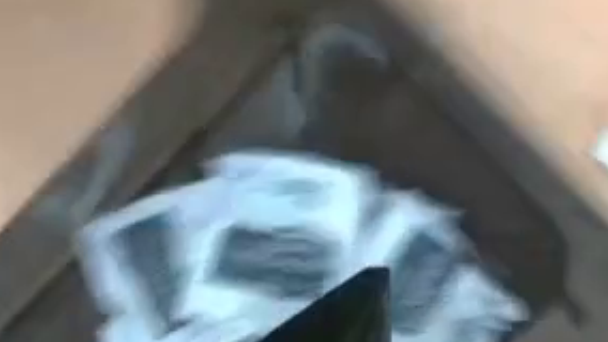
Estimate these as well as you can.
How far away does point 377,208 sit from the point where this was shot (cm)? Approx. 20.7 centimeters.
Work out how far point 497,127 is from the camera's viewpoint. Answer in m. Approx. 0.210 meters.
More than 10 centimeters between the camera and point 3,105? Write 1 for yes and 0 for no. 1
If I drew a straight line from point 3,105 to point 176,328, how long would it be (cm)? Approx. 9.0 centimeters.
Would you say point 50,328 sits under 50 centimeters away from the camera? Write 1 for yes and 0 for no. 1
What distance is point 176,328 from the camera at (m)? Approx. 0.220 meters.
